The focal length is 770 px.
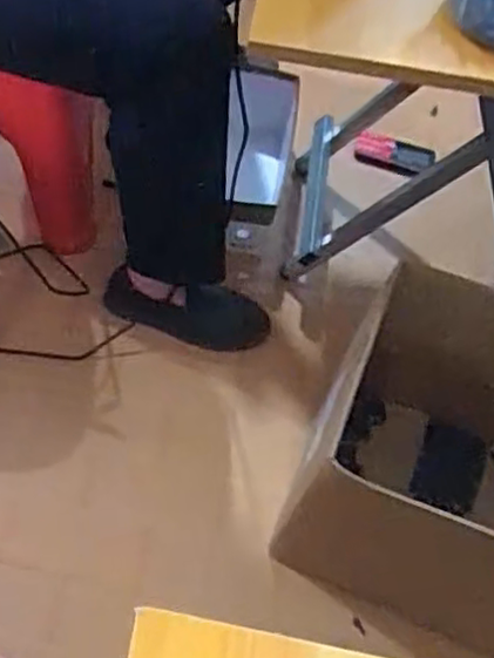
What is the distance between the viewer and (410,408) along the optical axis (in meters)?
1.013

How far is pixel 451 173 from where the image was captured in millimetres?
1003

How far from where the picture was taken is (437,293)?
91.9cm

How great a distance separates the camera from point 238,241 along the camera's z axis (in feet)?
4.023

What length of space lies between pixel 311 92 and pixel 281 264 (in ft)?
0.925

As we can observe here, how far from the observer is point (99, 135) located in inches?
40.00

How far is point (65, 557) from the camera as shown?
0.924 m

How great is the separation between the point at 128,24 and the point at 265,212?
327 millimetres

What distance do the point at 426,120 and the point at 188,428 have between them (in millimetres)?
837

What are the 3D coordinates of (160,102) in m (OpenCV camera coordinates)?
(-0.119, -0.296, 1.042)

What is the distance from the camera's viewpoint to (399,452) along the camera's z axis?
104.3 cm

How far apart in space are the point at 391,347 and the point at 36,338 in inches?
19.62

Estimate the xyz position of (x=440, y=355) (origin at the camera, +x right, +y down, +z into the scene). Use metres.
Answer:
(0.226, 0.036, 0.969)

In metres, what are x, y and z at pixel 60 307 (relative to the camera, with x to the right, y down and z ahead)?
(-0.275, -0.030, 1.106)

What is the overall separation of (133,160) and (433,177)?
15.36 inches

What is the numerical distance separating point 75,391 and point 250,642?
690 millimetres

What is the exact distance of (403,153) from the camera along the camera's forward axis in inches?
55.88

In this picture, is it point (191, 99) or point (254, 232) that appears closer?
point (191, 99)

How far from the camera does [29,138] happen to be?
103.1 centimetres

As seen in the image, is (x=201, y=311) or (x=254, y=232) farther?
(x=254, y=232)
